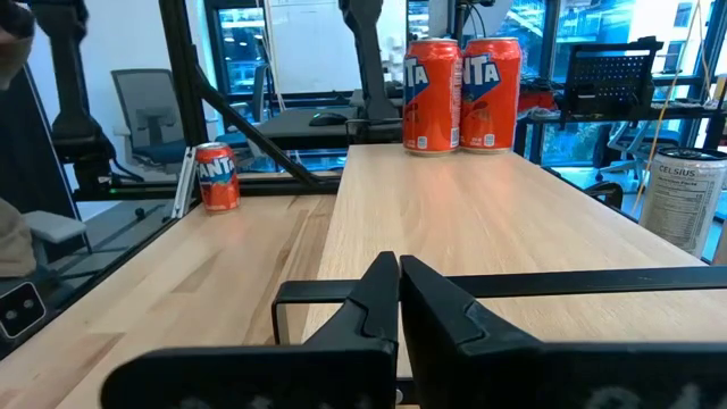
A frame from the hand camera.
The approach depth from the fingertips to the orange can near (491,77) is about 319 mm.
To aim the arm at the orange can near (491,77), jog it 118 mm to the right and 46 mm up.
